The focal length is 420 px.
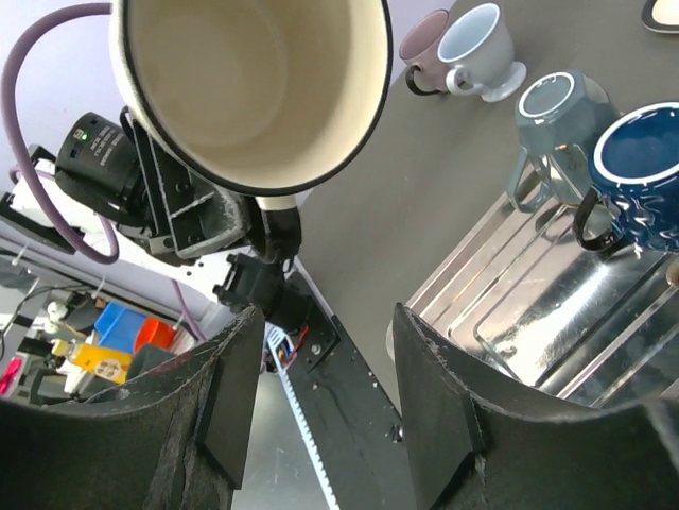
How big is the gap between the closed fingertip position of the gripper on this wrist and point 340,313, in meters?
0.455

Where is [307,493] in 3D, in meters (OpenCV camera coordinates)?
(-0.038, 0.279, 0.491)

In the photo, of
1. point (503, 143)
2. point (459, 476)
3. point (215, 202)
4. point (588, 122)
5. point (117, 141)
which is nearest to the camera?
point (459, 476)

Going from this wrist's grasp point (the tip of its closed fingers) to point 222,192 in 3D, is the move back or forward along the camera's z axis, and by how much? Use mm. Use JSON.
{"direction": "forward", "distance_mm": 45}

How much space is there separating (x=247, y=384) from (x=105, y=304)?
42.11 inches

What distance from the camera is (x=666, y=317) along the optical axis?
0.315 meters

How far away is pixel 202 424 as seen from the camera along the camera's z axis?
77mm

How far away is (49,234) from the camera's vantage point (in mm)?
487

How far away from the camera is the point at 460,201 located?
52.8 centimetres

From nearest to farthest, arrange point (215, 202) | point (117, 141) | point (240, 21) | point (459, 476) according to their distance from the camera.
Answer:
point (459, 476) < point (240, 21) < point (215, 202) < point (117, 141)

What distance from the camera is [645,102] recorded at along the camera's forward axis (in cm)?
40.6

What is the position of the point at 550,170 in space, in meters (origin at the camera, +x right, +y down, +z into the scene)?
(0.195, -0.081, 0.381)

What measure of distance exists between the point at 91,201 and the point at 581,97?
38.7 cm

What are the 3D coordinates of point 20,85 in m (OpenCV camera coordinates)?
(-0.491, -0.266, 0.633)

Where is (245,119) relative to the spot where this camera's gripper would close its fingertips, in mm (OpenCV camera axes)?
(-42, -88, 55)

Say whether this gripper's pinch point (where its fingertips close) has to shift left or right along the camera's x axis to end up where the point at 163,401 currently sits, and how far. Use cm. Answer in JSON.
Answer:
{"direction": "left", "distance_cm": 2.5}

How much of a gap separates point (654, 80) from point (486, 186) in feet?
0.619

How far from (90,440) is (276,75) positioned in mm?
188

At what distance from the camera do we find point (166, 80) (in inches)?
6.78

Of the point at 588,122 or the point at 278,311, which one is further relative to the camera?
the point at 278,311

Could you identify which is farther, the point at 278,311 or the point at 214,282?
the point at 278,311

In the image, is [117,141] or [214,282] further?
[214,282]

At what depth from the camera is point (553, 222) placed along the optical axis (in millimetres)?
421

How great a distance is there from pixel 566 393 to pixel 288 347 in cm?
40.9

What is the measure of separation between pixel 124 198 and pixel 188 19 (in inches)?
6.62

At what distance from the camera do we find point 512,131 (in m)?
0.517

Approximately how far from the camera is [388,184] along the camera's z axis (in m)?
0.658
